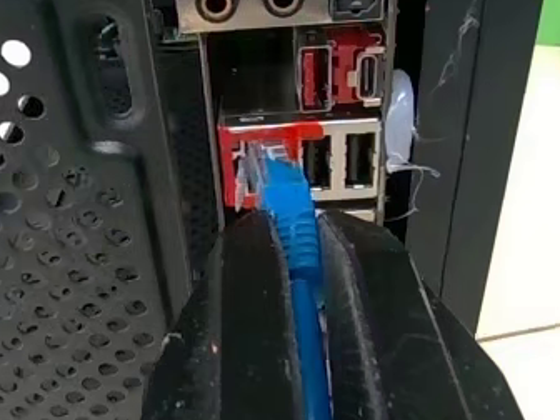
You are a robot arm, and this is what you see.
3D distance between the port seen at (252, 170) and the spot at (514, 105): 53 mm.
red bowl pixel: Red bowl not visible.
